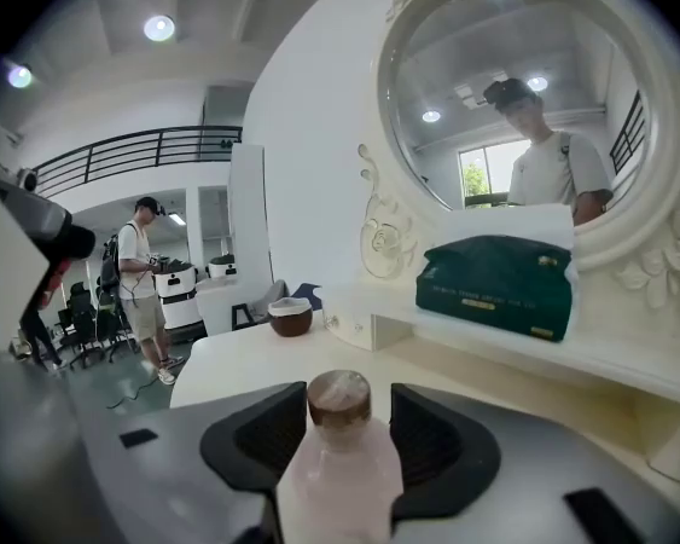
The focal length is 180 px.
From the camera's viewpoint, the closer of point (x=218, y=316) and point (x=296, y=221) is point (x=296, y=221).
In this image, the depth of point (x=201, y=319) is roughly 2.10 m.
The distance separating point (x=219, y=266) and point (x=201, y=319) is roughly 0.76 m.
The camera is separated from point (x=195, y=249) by 2.60 m.
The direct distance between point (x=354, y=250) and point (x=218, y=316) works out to 1.26 m.
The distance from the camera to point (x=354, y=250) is 0.47 m.
